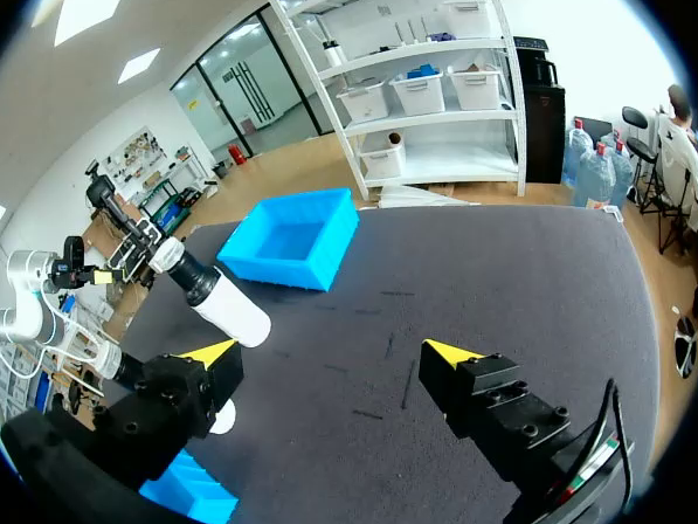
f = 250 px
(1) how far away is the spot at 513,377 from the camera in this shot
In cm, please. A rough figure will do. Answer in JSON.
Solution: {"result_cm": 6}
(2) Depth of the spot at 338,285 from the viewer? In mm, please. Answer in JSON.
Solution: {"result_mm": 368}
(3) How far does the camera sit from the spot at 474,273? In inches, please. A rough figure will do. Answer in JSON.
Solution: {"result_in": 12}
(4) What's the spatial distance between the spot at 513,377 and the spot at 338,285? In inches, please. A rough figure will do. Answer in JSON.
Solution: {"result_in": 12}
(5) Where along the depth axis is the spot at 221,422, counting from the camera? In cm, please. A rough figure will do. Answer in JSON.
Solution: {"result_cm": 24}
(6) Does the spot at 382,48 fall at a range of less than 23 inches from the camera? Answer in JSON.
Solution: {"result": false}
